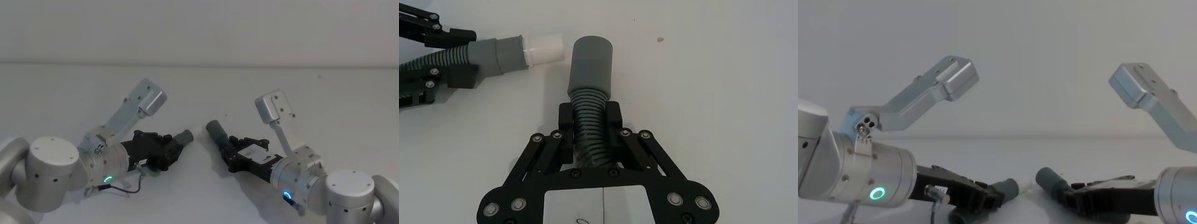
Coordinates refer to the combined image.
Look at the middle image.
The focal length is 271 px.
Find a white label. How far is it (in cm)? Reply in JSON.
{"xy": [601, 219], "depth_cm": 9.4}
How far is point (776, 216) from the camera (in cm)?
12.6
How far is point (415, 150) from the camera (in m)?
0.15
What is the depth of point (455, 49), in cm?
16.3
